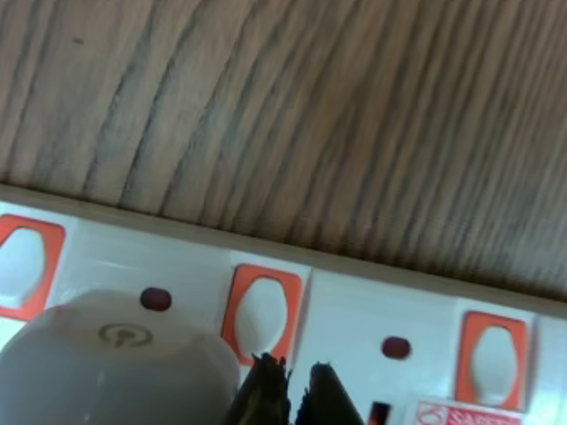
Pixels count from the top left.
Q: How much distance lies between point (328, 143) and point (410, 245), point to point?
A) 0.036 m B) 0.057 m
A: A
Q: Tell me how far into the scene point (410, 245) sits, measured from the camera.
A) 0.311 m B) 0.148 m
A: B
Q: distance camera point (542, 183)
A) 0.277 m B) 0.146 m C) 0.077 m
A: B
